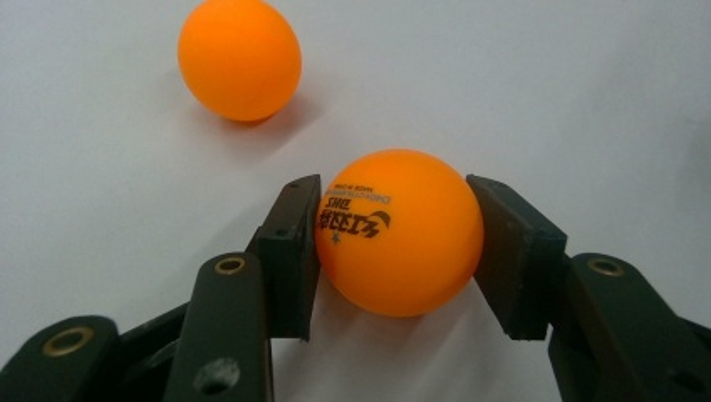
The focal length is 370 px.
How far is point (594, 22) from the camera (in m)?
0.182
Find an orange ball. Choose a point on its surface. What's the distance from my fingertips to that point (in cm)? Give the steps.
Where the fingertips would meet: at (388, 207), depth ≈ 11.2 cm
Orange ball: at (238, 44), depth ≈ 10.9 cm
Ahead = object depth − fingertip depth = 10.9 − 11.2 = -0.3 cm
Right of the fingertips ≈ -4.5 cm
Down from the fingertips ≈ -4.9 cm
Distance = √(ahead² + right² + down²) = √((-0.3)² + (-4.5)² + (-4.9)²) = 6.7 cm
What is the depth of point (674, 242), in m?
0.122
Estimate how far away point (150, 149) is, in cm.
12.7
